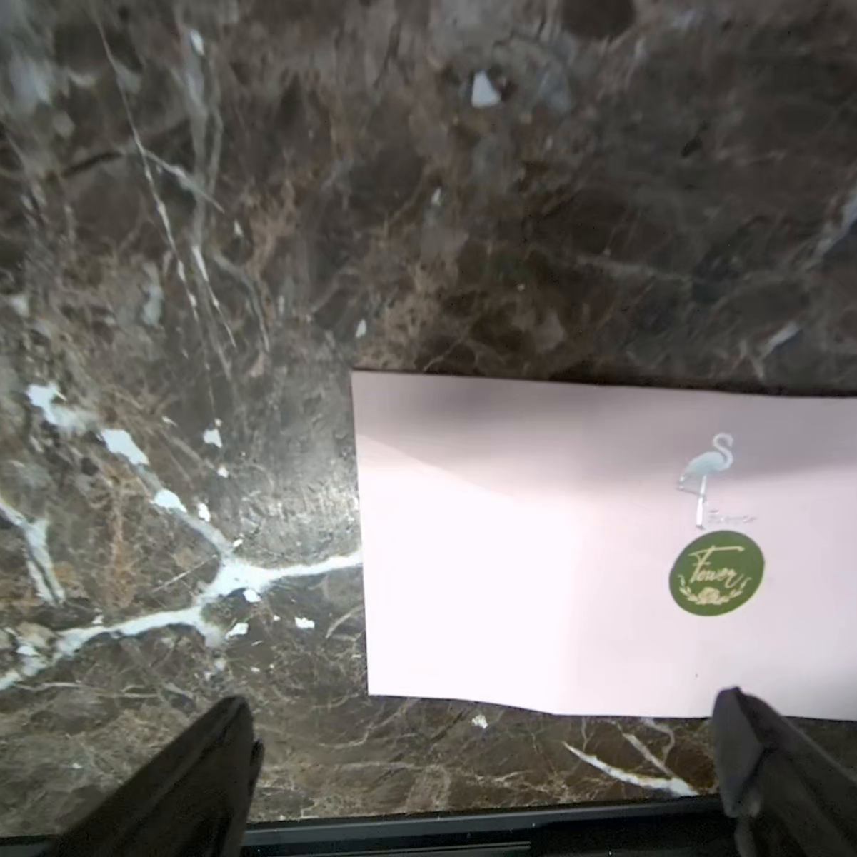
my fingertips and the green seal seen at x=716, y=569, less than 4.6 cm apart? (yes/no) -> No.
